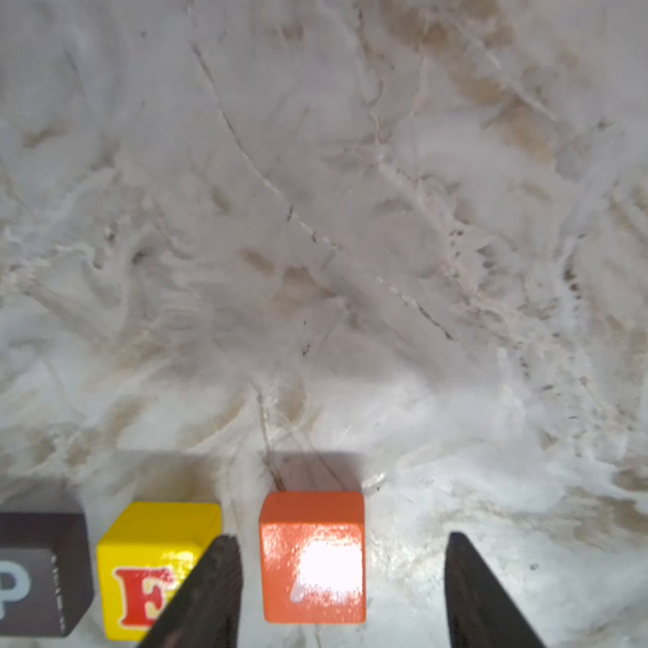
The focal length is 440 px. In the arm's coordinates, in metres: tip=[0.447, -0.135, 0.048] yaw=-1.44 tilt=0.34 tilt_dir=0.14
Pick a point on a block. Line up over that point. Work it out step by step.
Block: pixel (311, 522)
Going straight down, the gripper lands at: (346, 471)
Offset right in the image ≈ -0.010 m
Offset up in the image ≈ -0.007 m
Image right, in the arm's axes = (cos(yaw), sin(yaw)) = (cos(-1.44), sin(-1.44)) = (0.130, -0.991)
Image up, in the arm's axes = (-sin(yaw), cos(yaw)) = (0.991, 0.130)
Move = offset right · image right + offset up · image up = -0.010 · (0.130, -0.991) + (-0.007) · (0.991, 0.130) = (-0.008, 0.009) m
Target = tip + move = (0.447, -0.135) + (-0.008, 0.009) = (0.439, -0.126) m
Length of the move = √((-0.008)² + 0.009²) = 0.012 m
Lined up before moving (within 0.02 m)? 0.012 < 0.02, so yes
